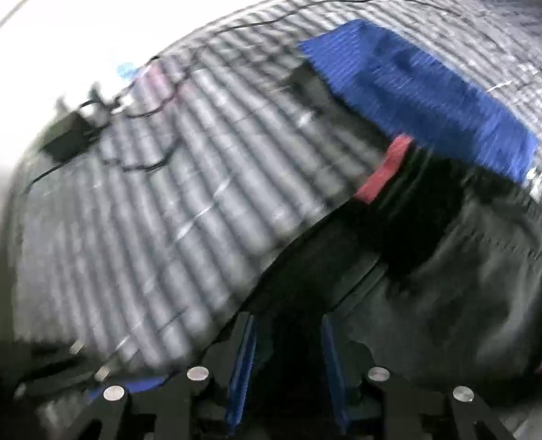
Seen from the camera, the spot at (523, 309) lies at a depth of twelve centimetres.
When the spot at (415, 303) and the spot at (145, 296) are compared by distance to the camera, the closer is the spot at (415, 303).
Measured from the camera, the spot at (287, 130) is twenty-three centimetres away.
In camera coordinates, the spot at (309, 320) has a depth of sixteen centimetres.
